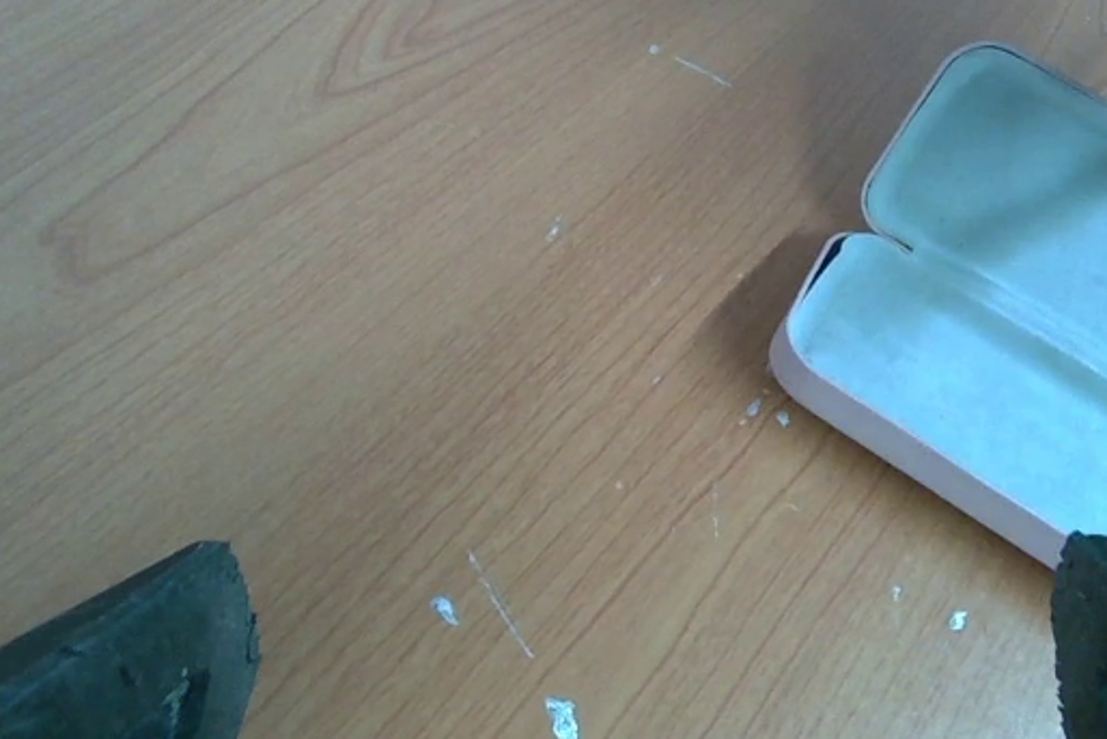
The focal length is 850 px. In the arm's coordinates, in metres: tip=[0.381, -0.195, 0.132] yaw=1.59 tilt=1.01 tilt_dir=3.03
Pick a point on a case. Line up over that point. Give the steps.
Case: pixel (1037, 337)
Spot straight below the gripper: (543, 705)
Gap right in the picture ≈ 0.147 m
Gap up in the picture ≈ 0.106 m
Picture right, in the arm's axes = (cos(yaw), sin(yaw)) = (cos(1.59), sin(1.59)) = (-0.019, 1.000)
Picture up, in the arm's axes = (-sin(yaw), cos(yaw)) = (-1.000, -0.019)
Move = gap right · picture right + gap up · picture up = 0.147 · (-0.019, 1.000) + 0.106 · (-1.000, -0.019) = (-0.109, 0.145) m
Goal = tip + move = (0.381, -0.195) + (-0.109, 0.145) = (0.272, -0.050) m
Length of the move = √((-0.109)² + 0.145²) = 0.181 m
Lined up already (within 0.02 m)? 0.181 ≥ 0.02, so no
